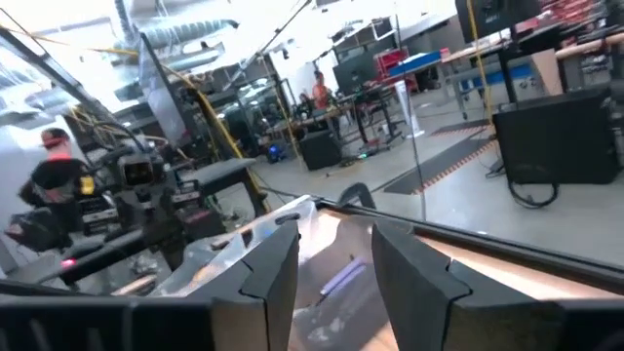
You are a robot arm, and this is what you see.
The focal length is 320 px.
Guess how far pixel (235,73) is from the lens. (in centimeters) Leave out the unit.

523.1

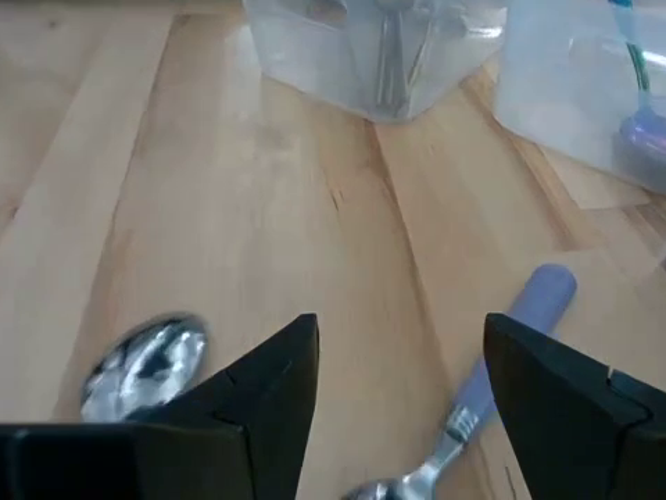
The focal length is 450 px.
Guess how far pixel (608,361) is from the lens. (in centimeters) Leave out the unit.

16.6

